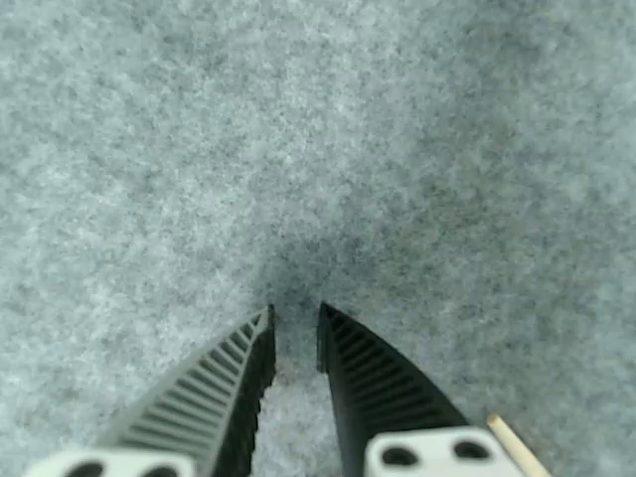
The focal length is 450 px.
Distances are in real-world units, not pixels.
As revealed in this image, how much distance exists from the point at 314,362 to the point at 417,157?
0.197 feet

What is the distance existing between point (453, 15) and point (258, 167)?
0.195 feet

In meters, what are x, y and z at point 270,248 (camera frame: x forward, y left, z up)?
(0.115, 0.009, -0.004)

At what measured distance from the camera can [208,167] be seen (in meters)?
0.110

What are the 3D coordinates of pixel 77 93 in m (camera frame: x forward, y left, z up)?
(0.103, 0.053, 0.032)

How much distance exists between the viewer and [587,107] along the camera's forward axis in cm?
11.7

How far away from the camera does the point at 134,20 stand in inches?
4.02

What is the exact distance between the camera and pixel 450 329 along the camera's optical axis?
0.123m

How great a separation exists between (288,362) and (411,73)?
0.080m

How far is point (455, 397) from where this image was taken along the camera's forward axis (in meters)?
0.127

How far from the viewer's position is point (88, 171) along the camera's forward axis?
0.107 metres

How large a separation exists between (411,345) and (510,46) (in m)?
0.080

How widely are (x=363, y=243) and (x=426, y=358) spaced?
1.45 inches

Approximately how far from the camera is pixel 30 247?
10.9 cm

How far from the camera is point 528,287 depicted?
12.3 centimetres

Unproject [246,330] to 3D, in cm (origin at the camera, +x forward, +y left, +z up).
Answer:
(10.9, 1.5, -2.4)

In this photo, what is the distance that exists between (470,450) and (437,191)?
0.211 feet

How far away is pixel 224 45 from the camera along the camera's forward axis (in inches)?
4.14
